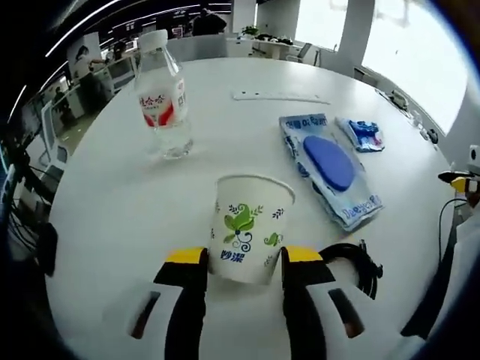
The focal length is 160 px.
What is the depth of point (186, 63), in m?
0.619
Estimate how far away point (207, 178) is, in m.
0.198
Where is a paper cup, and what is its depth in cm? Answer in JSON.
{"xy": [253, 204], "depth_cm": 11.1}
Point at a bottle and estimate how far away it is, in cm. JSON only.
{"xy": [159, 82], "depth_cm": 12.2}
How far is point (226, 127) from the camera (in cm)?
26.6
